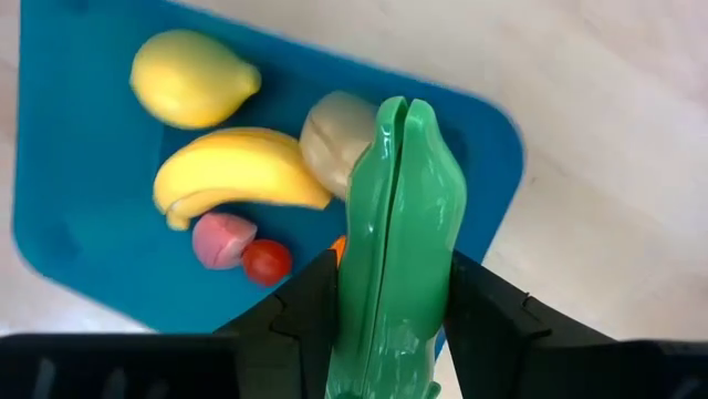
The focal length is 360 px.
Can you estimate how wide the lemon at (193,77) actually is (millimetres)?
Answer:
About 47 millimetres across.
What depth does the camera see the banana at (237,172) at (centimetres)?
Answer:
Estimated at 16.1 centimetres.
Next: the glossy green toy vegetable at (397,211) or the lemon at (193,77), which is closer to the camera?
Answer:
The glossy green toy vegetable, by the look of it.
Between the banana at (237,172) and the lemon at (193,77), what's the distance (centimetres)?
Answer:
~4.4 centimetres
